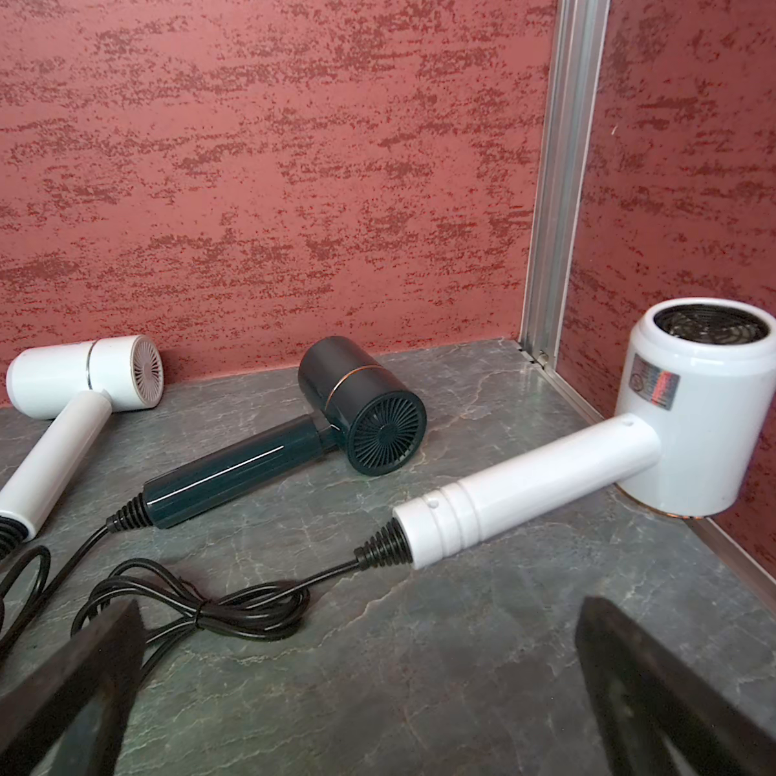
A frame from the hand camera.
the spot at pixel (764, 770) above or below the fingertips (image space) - Below.
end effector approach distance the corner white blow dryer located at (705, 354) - 15 centimetres.
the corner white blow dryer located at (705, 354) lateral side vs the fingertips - Right.
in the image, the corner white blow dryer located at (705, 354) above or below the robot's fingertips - Above.
